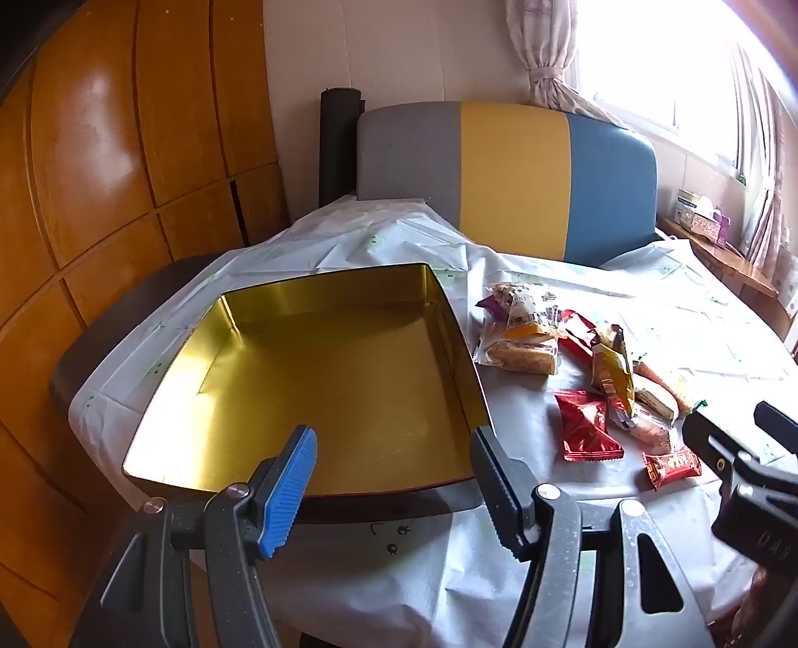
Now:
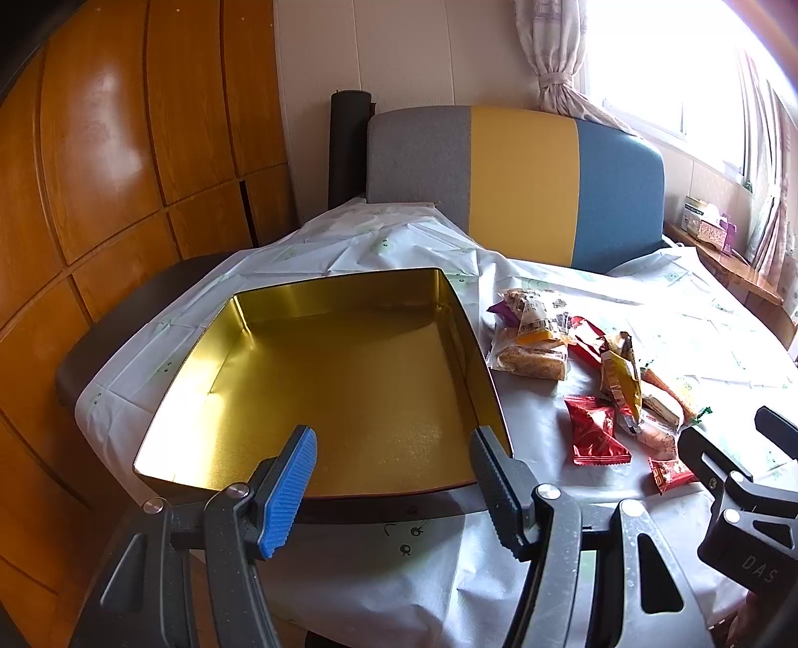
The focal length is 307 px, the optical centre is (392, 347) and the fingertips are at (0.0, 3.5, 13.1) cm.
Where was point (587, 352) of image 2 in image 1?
[578, 346]
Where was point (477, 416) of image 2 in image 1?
[465, 413]
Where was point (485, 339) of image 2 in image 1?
[473, 334]
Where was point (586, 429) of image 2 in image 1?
[577, 424]
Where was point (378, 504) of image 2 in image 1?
[363, 504]
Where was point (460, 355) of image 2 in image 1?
[448, 351]
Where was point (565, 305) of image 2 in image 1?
[555, 299]
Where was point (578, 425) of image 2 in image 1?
[569, 421]
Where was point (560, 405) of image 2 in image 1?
[550, 400]
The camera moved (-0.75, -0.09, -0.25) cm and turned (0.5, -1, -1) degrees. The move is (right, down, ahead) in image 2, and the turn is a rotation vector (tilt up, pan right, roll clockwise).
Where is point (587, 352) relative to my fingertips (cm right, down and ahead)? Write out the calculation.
Same point in image 1: (578, 346)
Lens distortion: too large to triangulate
Depth by eye ≈ 28.3 cm
Right of the camera ≈ 21.1 cm
Down from the camera ≈ 0.5 cm
From the fingertips = (right, down, depth) − fingertips = (21.1, 0.5, 28.3) − (0.0, 3.5, 13.1) = (21.1, -3.0, 15.2) cm
Between the fingers? no
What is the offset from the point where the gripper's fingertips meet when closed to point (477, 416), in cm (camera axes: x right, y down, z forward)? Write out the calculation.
Same point in image 1: (465, 413)
Lens distortion: small
Without the rotation = (465, 413) rotated by (-0.5, 1, 1) degrees = (470, 417)
Parallax in x = 470 − 477 = -7 px, too small to triangulate
Depth by eye ≈ 23.8 cm
Right of the camera ≈ 6.9 cm
Down from the camera ≈ 5.6 cm
From the fingertips = (right, down, depth) − fingertips = (6.9, 5.6, 23.8) − (0.0, 3.5, 13.1) = (6.9, 2.1, 10.7) cm
Between the fingers? no
